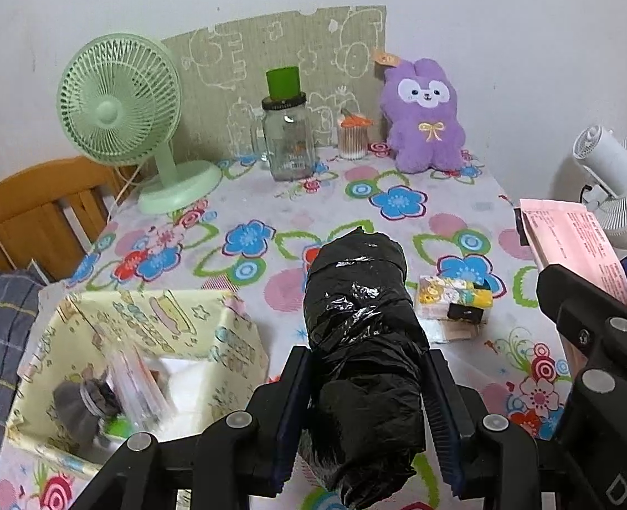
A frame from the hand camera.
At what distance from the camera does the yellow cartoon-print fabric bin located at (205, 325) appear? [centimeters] 26.6 cm or so.
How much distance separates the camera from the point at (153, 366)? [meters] I'd estimate 0.301 m.
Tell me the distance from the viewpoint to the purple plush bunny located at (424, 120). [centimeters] It's roughly 51.1 cm from the lens.
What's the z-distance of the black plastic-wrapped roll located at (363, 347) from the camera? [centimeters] Its depth is about 9.8 cm.
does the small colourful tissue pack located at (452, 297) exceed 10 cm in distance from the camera Yes
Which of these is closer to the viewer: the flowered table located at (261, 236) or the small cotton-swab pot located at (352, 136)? The flowered table is in front.
